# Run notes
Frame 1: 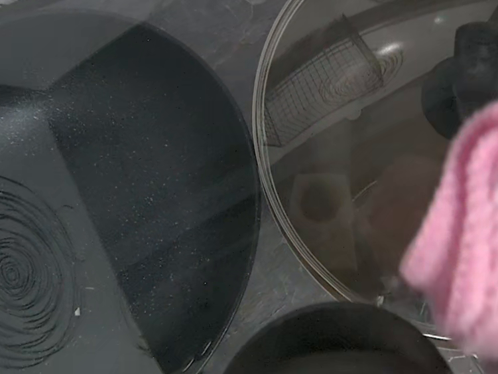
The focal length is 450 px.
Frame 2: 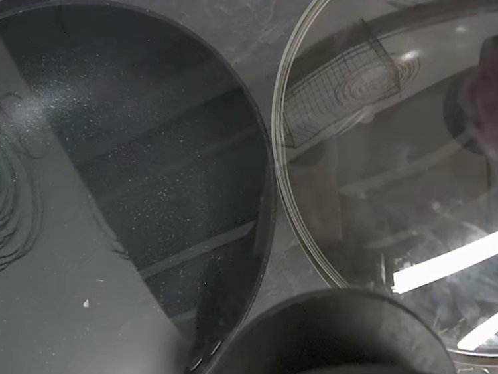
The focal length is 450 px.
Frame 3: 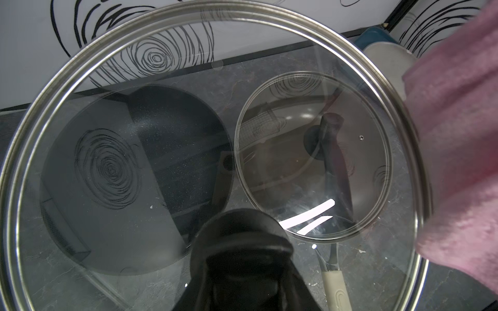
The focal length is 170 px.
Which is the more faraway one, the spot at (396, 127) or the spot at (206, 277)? Probably the spot at (396, 127).
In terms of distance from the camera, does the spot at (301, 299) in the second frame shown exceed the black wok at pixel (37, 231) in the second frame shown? no
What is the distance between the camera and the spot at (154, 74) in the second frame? 0.405 m, roughly.
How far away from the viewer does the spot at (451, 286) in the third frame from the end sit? The camera is 0.063 m from the spot at (451, 286) in the third frame from the end.
